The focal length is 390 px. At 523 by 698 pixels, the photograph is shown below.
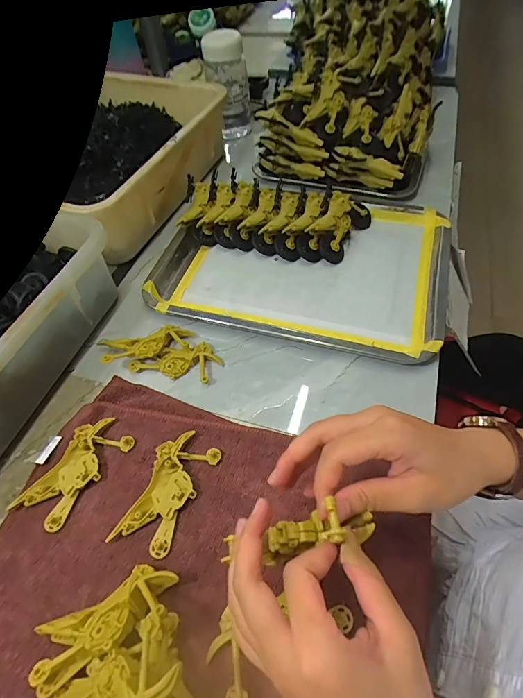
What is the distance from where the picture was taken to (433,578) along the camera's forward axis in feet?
1.116

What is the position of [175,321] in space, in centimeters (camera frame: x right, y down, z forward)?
(-10.1, -3.2, 45.8)

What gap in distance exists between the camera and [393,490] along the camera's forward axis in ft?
0.769

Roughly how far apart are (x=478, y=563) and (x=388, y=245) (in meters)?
0.370

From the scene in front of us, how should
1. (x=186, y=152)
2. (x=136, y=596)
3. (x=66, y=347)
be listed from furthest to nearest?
(x=186, y=152), (x=66, y=347), (x=136, y=596)

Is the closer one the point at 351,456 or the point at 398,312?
the point at 351,456

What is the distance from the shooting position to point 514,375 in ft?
2.152

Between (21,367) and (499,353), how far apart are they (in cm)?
68.9

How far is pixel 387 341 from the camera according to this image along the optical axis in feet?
1.385

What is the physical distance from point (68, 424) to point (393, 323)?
358mm

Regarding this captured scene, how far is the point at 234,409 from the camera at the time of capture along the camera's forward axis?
39.1 cm

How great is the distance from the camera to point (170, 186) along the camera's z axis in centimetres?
54.5

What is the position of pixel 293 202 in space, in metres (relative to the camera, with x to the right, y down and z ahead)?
(0.042, -0.192, 0.510)

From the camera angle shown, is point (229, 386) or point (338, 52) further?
point (338, 52)

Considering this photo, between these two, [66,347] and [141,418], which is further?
[66,347]

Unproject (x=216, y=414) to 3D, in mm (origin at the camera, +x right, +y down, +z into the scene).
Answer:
(-45, 66, 389)

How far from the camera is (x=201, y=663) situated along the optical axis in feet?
0.885

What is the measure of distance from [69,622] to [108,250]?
0.391m

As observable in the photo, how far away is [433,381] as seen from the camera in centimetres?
40.1

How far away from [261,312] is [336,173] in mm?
250

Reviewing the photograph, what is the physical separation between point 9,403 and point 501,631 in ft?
1.393

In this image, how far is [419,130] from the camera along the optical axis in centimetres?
56.7

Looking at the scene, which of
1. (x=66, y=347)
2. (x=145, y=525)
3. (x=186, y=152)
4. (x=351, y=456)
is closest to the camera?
(x=351, y=456)
